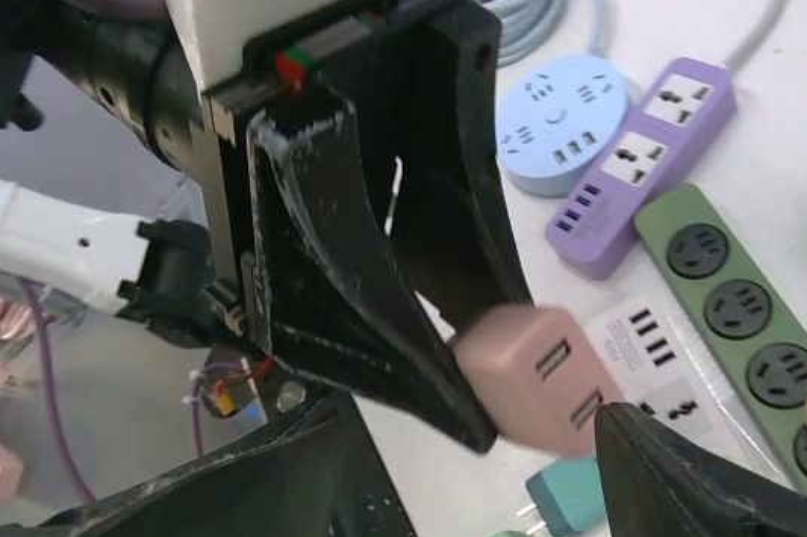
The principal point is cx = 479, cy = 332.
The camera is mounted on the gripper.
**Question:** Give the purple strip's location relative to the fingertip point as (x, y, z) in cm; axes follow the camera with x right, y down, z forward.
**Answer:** (11.7, -14.2, 24.5)

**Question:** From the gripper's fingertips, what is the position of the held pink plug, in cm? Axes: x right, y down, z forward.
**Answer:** (1.6, -0.8, 0.8)

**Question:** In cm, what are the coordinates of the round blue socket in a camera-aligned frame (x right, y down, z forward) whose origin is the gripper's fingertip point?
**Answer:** (6.5, -18.3, 29.1)

